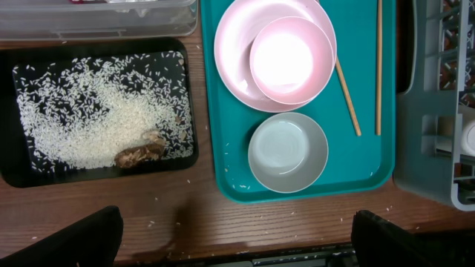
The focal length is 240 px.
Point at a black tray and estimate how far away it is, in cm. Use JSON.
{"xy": [20, 175], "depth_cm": 36.1}
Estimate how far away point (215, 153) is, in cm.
37.4
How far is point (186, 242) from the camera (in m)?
0.40
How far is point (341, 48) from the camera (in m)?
0.39
